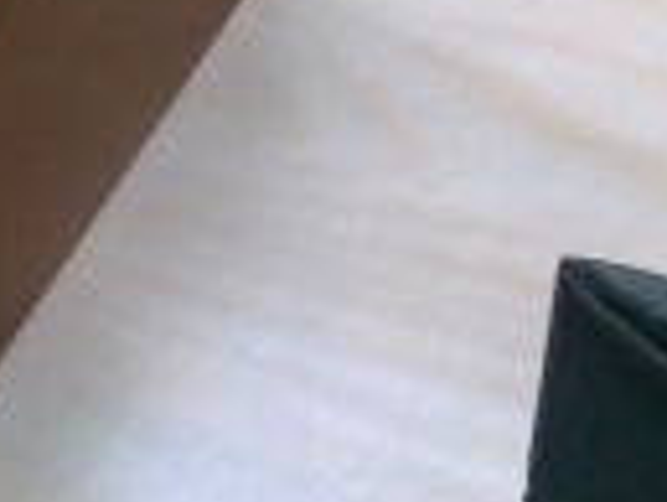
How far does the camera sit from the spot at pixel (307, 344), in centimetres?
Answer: I'd say 17.0 centimetres.
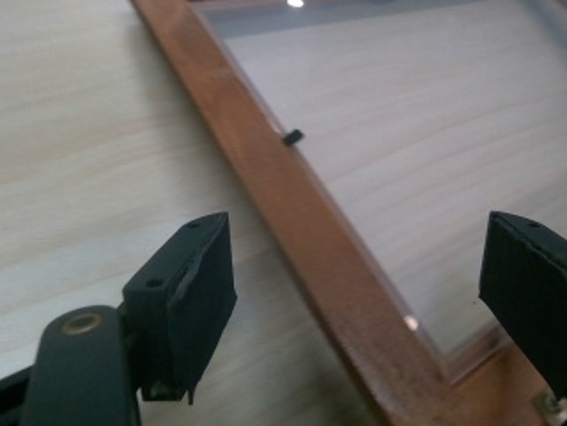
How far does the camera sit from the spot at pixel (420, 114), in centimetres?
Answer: I'd say 17.7 centimetres.
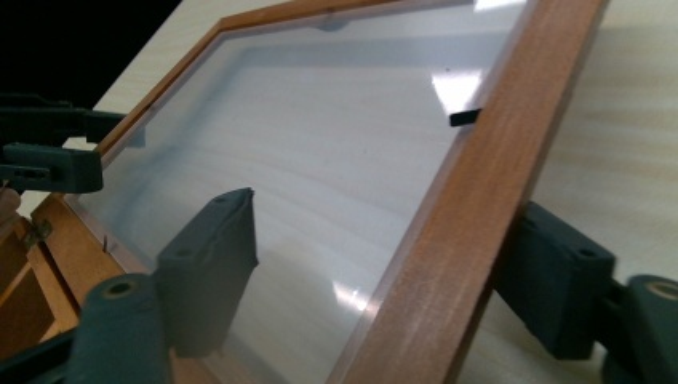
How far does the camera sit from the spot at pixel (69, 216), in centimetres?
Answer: I'd say 19.4 centimetres.
